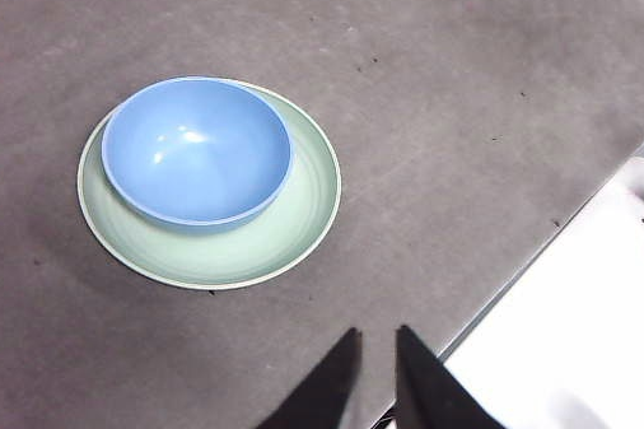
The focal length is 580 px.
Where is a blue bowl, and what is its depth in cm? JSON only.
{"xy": [196, 150], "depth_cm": 48.9}
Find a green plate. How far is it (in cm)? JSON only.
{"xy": [250, 255], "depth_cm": 45.6}
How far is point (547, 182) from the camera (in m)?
0.577
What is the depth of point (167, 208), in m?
0.453
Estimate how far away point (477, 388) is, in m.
0.449
